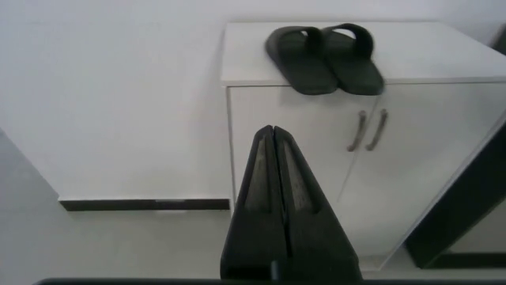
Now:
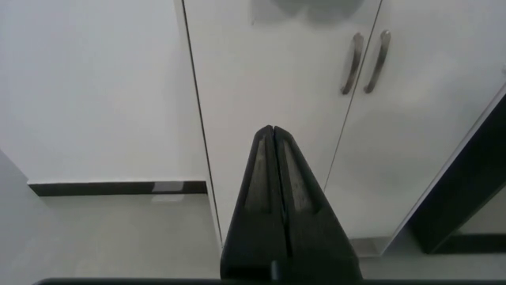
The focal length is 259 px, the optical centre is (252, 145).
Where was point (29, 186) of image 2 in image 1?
[60, 202]
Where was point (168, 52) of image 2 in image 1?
[192, 94]
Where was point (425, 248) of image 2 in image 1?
[419, 264]
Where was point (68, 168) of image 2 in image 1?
[95, 187]
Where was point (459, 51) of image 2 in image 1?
[447, 120]
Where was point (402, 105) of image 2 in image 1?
[399, 158]
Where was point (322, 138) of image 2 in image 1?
[329, 182]
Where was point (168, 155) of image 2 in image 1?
[186, 177]
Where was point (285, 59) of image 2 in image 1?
[300, 128]
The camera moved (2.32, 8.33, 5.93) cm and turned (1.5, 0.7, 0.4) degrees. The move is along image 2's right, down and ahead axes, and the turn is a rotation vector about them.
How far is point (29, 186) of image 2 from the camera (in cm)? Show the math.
In image 1: (60, 202)
Lens distortion: small
Corrected for the turn = (60, 202) rotated by (-1.5, -0.7, -0.4) degrees = (54, 211)
Disparity in x = 54 - 29 = 25 px
Pixels from centre = 54 - 252 = -198 px
Depth = (focal length * move right - pixels from centre * move ahead) / disparity = (259 * 2.32 - (-198) * 5.93) / 25 = (600.88 - (-1174.14)) / 25 = 1775.02 / 25 = 71.0 cm
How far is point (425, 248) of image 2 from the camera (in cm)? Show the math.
In image 1: (419, 264)
Lens distortion: small
Corrected for the turn = (419, 264) rotated by (-1.5, -0.7, -0.4) degrees = (417, 270)
Disparity in y = 270 - 248 = 22 px
Pixels from centre = 270 - 145 = 125 px
Depth = (focal length * move down - pixels from centre * move ahead) / disparity = (259 * 8.33 - 125 * 5.93) / 22 = (2157.47 - 741.25) / 22 = 1416.22 / 22 = 64.4 cm
